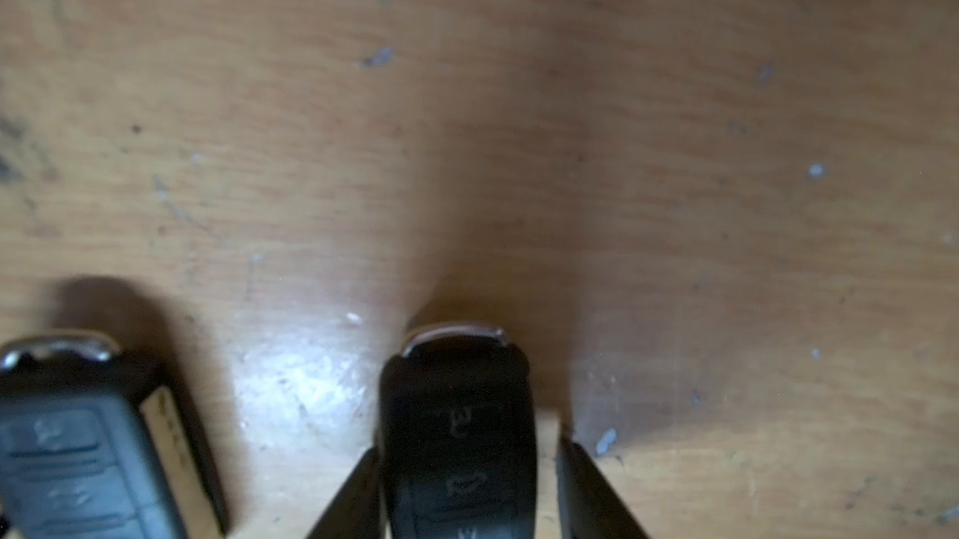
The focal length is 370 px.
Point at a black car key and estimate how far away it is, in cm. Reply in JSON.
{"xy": [455, 391], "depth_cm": 7.3}
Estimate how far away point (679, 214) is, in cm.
7.8
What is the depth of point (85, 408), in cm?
7.0
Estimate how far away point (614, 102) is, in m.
0.071
